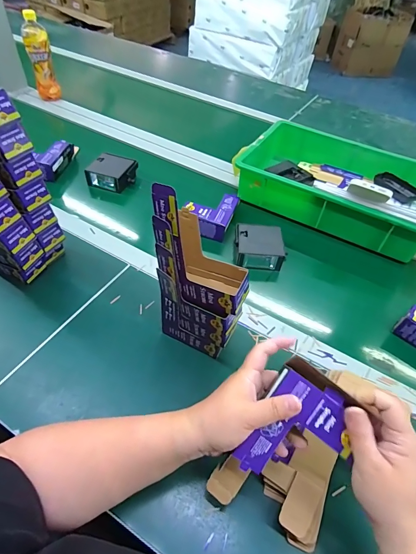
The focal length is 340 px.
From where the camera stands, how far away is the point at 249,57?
1790mm

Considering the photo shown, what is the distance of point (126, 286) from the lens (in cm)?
57.5

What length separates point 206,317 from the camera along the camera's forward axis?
1.421ft

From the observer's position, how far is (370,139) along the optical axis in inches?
39.71

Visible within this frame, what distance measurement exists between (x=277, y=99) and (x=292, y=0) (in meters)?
0.815

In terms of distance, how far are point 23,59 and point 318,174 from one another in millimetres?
963

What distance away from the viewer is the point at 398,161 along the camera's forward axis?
780mm

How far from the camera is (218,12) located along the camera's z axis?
174.4 centimetres

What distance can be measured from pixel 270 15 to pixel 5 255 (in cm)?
176.8

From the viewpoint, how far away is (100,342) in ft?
1.668

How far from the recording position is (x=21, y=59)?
3.391 feet

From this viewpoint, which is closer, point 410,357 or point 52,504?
point 52,504

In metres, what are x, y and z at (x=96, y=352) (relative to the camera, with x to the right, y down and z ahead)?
(-0.164, 0.111, 0.499)

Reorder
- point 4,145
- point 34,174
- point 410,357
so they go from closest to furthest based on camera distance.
point 4,145 < point 34,174 < point 410,357

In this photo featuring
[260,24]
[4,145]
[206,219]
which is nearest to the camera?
[4,145]

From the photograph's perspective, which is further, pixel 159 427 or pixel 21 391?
pixel 21 391

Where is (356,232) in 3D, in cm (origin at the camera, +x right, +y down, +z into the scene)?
(29.6, -8.8, 66.2)

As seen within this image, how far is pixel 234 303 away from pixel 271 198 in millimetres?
389

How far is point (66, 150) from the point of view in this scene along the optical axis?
80.0cm

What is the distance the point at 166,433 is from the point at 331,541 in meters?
0.221

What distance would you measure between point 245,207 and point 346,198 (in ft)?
0.710

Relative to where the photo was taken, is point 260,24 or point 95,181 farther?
point 260,24

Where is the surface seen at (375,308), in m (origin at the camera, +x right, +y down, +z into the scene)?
(0.408, 0.077, 0.812)
